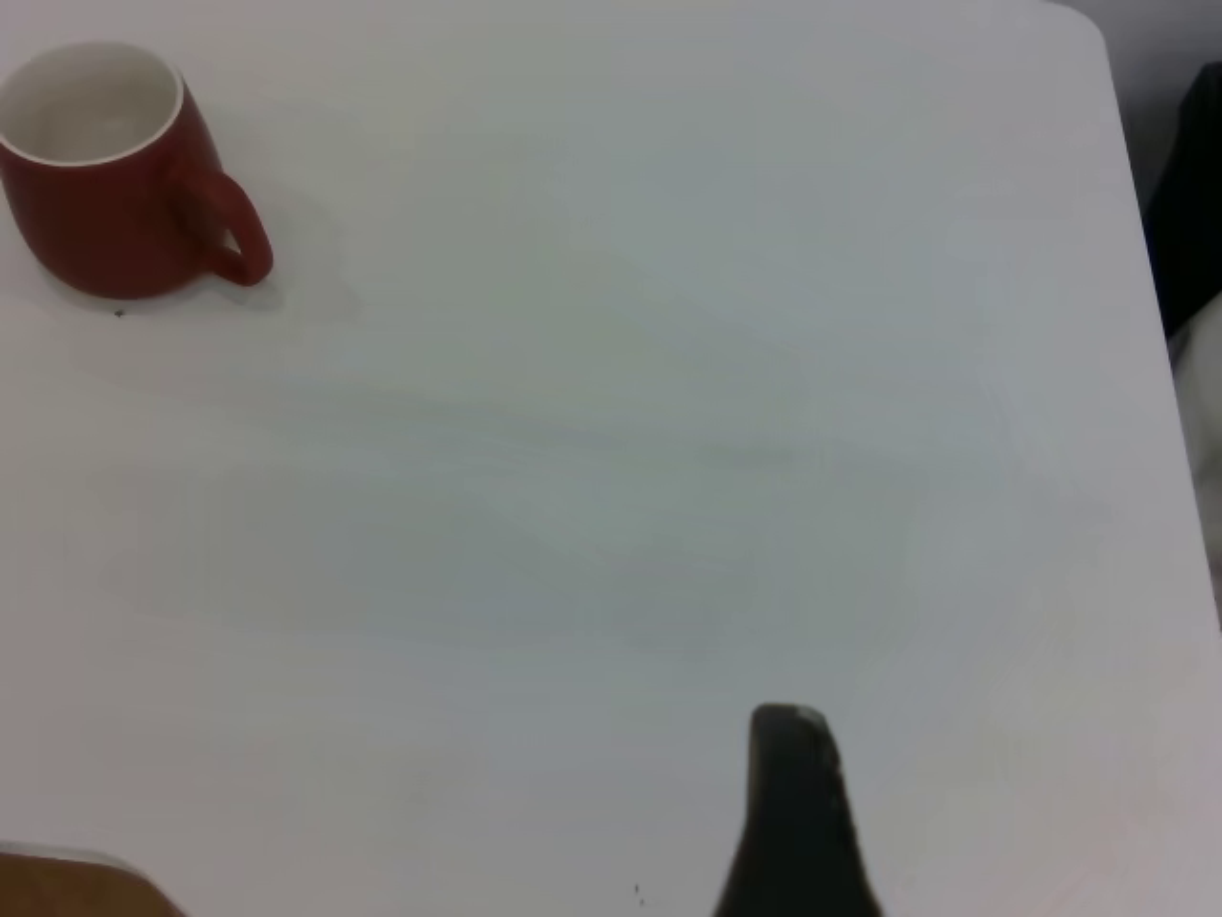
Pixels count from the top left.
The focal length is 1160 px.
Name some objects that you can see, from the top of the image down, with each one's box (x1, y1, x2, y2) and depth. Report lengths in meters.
red mug: [0, 42, 273, 298], 0.488 m
black fabric item: [1144, 63, 1222, 336], 0.751 m

